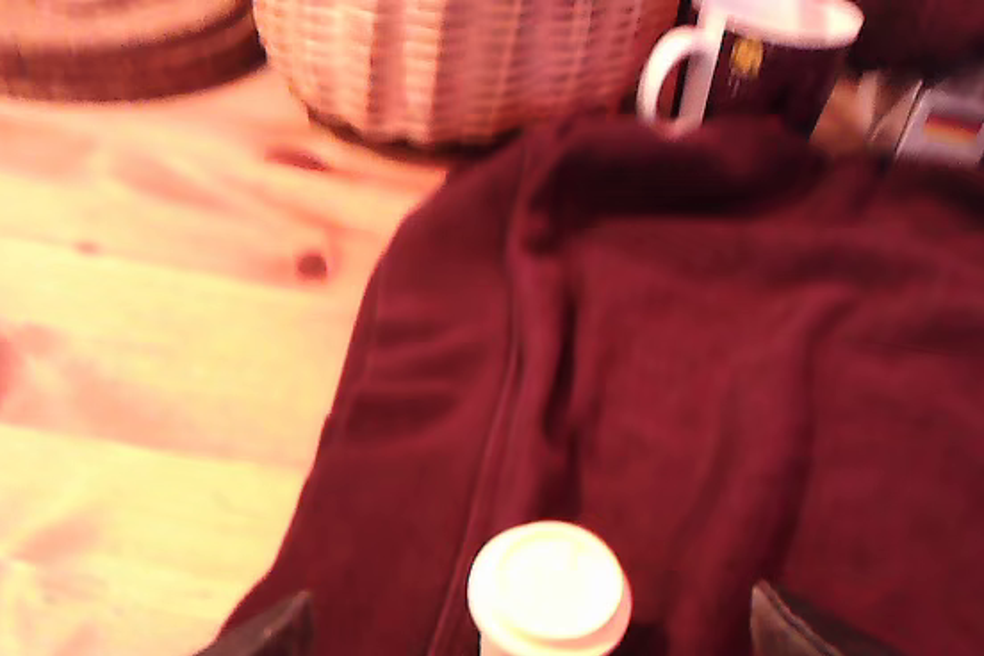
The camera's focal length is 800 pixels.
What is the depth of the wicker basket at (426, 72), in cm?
40.1
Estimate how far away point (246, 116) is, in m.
0.42
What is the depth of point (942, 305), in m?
0.34
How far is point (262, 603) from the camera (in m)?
0.22
